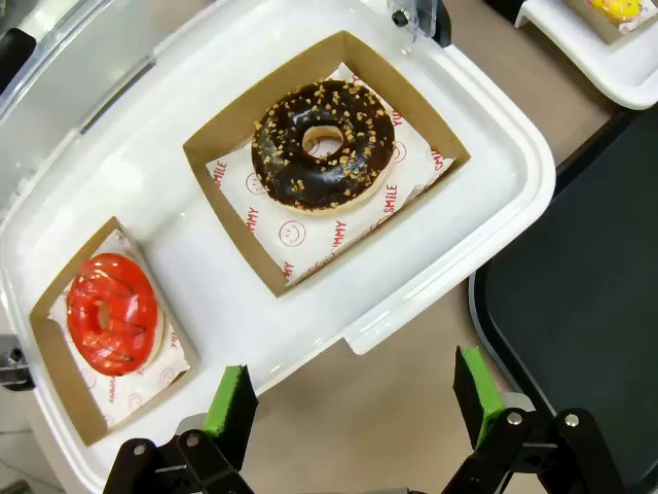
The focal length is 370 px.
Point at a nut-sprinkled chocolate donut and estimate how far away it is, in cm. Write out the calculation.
Position in the image: (339, 108)
Edges: (255, 170), (392, 124)
Apparent size = sqrt((392 - 255)**2 + (170 - 124)**2) = 145 px
Physical size ~ 9.1 cm
Depth = focal length * physical size / apparent size = 370 * 9.1 / 145 = 23.2 cm
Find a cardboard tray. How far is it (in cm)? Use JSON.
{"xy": [227, 131], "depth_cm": 24.7}
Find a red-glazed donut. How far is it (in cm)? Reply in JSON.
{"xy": [113, 309], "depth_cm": 22.5}
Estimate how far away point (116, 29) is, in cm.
22.2
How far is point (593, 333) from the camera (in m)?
0.218
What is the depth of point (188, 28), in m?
0.263
